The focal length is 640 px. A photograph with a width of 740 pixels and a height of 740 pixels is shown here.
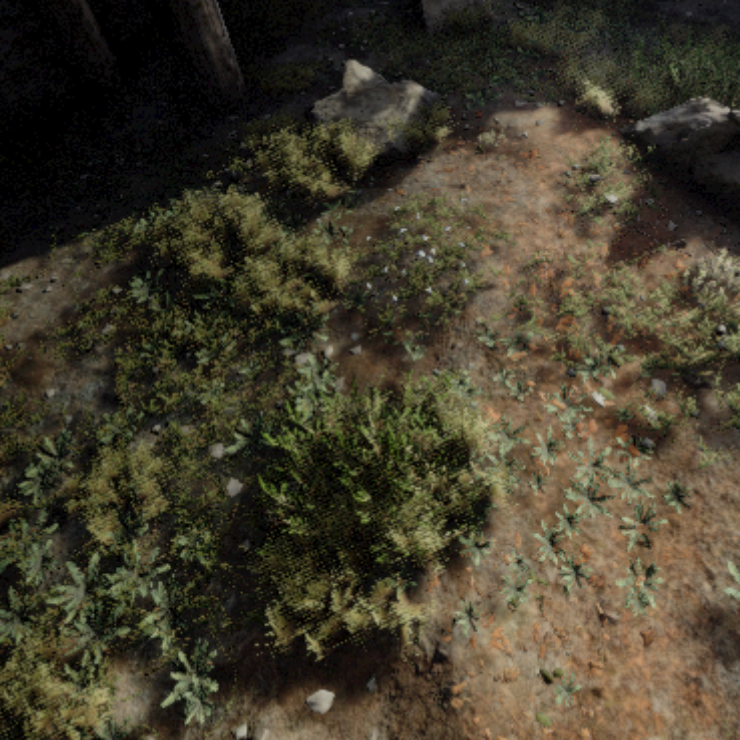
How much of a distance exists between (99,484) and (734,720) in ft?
12.4

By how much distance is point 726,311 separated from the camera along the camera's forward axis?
4.23m

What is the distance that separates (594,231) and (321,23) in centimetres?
521

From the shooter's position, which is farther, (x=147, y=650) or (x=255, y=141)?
(x=255, y=141)

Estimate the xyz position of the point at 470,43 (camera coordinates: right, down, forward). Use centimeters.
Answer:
(120, -393, 712)

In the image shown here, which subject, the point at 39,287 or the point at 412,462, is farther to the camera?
the point at 39,287

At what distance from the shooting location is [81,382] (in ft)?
16.9

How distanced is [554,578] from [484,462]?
784mm

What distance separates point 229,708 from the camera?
371cm

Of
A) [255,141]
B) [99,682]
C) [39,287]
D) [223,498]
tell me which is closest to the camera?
[99,682]

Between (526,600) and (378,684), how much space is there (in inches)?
34.3

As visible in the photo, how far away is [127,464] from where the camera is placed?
4.54 m

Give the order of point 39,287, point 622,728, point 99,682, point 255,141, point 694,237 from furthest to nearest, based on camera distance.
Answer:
point 255,141
point 39,287
point 694,237
point 99,682
point 622,728

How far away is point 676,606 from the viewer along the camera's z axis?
3.41 metres

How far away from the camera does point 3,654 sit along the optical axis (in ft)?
13.3

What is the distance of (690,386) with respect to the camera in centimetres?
403

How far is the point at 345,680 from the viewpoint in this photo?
12.0ft

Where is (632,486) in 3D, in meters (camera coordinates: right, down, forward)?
(1.56, 0.66, 3.79)

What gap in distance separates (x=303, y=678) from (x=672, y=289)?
3391mm

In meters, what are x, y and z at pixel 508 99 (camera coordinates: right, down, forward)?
(1.43, -2.80, 6.15)

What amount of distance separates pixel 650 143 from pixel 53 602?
552 cm

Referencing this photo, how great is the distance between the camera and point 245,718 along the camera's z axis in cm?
366

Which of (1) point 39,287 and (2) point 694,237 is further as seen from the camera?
(1) point 39,287
